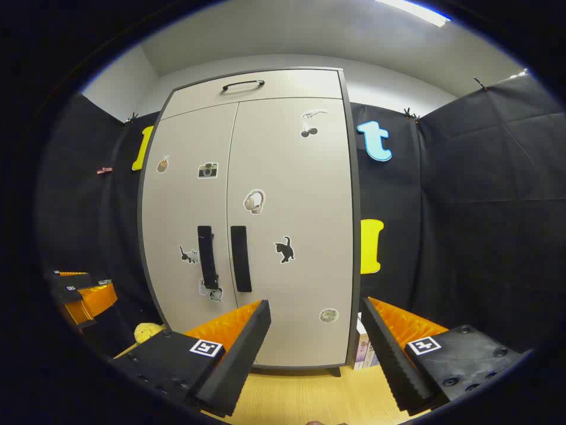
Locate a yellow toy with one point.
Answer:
(148, 332)

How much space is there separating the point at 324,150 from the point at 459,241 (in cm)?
79.2

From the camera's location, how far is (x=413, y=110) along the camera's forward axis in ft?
2.80

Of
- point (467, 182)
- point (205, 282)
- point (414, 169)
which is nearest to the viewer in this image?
point (205, 282)

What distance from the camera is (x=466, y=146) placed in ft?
1.64

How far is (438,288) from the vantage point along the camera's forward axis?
25.33 inches

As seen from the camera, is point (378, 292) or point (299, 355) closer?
point (299, 355)

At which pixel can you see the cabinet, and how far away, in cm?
(290, 195), 36.7 cm

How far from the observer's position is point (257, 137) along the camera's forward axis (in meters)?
0.38

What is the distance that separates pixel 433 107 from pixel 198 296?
1735 mm

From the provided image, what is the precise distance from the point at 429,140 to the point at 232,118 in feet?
3.30

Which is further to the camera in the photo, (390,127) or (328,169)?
(390,127)

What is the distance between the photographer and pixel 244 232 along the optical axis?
1.126 ft

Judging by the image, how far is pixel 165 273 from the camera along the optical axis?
38.7 cm

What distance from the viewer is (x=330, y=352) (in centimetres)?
34.4

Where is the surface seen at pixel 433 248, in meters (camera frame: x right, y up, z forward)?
(0.762, -0.212, 0.723)

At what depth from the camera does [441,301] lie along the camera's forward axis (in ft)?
1.98

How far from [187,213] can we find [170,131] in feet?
0.88

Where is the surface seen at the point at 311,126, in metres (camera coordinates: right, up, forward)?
(0.055, 0.214, 0.369)
